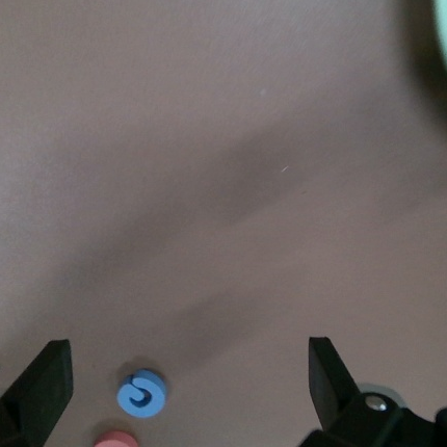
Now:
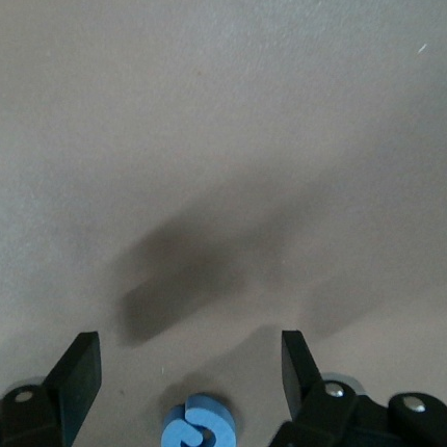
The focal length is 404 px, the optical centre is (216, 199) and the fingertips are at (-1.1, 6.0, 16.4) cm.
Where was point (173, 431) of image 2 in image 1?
[125, 391]
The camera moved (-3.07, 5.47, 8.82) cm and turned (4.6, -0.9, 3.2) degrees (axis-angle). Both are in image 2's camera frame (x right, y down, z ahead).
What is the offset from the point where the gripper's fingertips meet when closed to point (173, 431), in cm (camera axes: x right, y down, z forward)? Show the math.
Match in image 1: (125, 391)
Lens distortion: small
With the camera's turn undone = (125, 391) rotated by (-4.6, 0.9, -3.2) degrees = (140, 437)
Parallax in x = 140 - 173 = -33 px
Pixels from centre = 140 - 216 = -76 px
Depth = (focal length * move right - pixels from centre * move ahead) / parallax = (404 * (-3.07) - (-76) * 8.82) / (-33) = (-1240.28 - (-670.32)) / (-33) = -569.96 / (-33) = 17.3 cm
Right of the camera ≈ -1.9 cm
Down from the camera ≈ 10.1 cm
From the fingertips = (right, down, depth) - fingertips = (-1.9, 10.1, 17.3) - (-1.1, 6.0, 16.4) = (-0.8, 4.1, 0.9) cm
Would the fingertips close on that exact spot? no
